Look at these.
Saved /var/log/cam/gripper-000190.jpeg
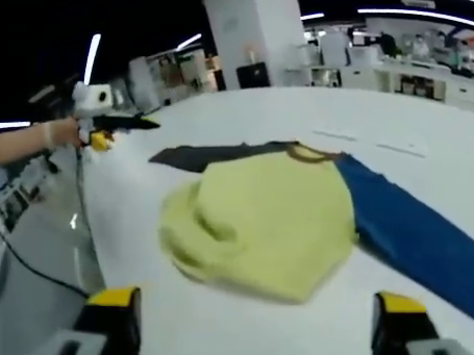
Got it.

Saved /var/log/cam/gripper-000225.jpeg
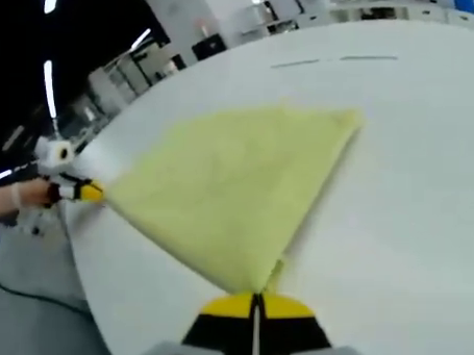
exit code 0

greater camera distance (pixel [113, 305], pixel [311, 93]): pixel [311, 93]
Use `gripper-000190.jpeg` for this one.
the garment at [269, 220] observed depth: 30.6 cm
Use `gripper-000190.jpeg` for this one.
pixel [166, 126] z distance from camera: 107.6 cm
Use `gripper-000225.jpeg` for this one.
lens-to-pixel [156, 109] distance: 72.8 cm
